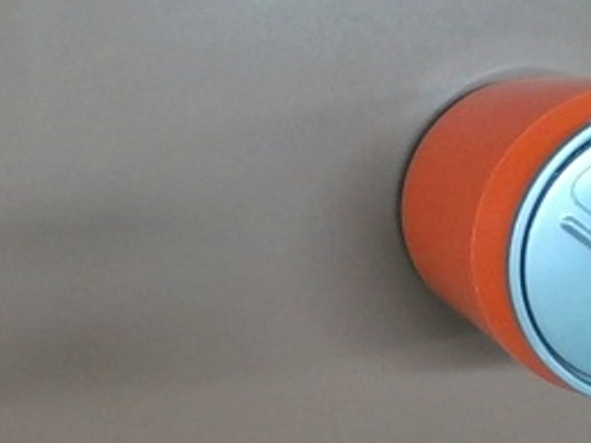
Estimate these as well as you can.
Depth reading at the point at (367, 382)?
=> ~68.5cm.
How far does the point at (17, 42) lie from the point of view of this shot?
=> ~61.2cm.
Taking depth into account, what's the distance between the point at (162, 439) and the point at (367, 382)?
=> ~16.4cm.
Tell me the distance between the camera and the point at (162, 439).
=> ~67.5cm.
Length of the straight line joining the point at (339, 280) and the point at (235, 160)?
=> ~12.0cm.
